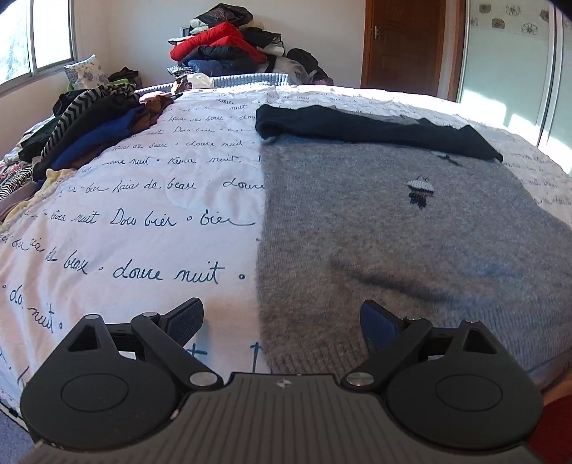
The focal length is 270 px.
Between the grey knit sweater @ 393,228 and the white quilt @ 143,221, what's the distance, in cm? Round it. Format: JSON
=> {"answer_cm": 23}
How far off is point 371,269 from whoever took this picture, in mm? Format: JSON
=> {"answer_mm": 174}
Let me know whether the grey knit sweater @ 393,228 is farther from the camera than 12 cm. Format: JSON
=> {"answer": true}
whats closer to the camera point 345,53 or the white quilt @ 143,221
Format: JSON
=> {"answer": "white quilt @ 143,221"}
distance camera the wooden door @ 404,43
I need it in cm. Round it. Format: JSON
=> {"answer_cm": 192}
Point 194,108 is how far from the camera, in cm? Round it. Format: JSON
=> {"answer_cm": 53}
